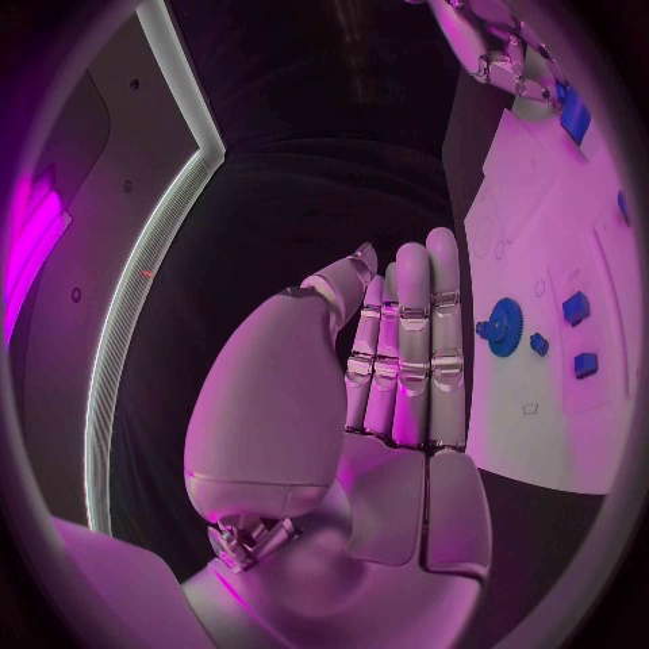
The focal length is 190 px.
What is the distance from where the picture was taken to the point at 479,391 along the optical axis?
0.649 feet

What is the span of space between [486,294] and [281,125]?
5.362ft

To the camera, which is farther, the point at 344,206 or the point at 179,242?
the point at 179,242

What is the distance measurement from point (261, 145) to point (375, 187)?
1.199 m

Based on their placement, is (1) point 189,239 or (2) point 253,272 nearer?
(2) point 253,272

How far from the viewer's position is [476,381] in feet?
0.680

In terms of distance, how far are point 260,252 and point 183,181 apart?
1.270m

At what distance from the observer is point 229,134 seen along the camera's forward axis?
1323mm

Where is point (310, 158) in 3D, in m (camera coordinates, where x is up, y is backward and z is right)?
(0.848, -0.998, -0.109)

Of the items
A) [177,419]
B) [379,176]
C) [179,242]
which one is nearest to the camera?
[177,419]

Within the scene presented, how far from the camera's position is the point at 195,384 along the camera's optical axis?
0.671 metres

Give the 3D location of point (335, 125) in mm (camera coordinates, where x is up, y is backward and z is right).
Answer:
(1079, -966, 59)

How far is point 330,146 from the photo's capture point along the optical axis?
1009mm

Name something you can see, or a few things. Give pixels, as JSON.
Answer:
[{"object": "board", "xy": [541, 421]}, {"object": "gear", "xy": [503, 327]}]

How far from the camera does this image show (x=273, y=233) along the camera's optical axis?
82.2 centimetres

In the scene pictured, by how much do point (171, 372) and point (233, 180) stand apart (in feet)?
3.850

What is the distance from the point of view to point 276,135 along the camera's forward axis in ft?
3.897

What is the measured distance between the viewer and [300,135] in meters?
1.119
